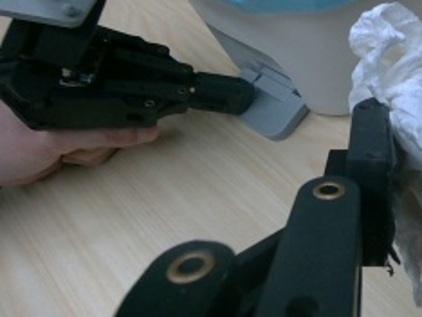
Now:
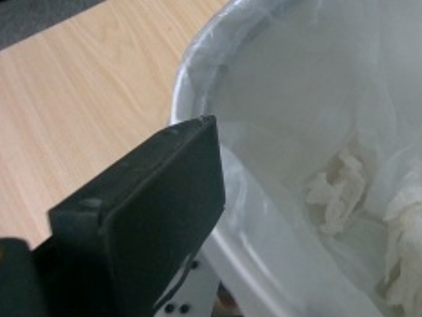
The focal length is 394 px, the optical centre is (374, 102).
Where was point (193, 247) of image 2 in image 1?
on the gripper
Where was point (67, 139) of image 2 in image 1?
hidden
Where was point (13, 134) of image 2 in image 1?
out of view
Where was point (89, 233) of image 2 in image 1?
on the gripper
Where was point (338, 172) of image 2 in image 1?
out of view
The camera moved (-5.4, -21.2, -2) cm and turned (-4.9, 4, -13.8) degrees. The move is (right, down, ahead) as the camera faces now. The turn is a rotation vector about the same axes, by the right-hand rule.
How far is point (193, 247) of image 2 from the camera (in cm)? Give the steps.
In image 1: it moves with the camera, so can't triangulate
Depth by eye ≈ 7.7 cm
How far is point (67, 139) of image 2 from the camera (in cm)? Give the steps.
In image 1: hidden, so can't triangulate
Depth by eye ≈ 38.3 cm
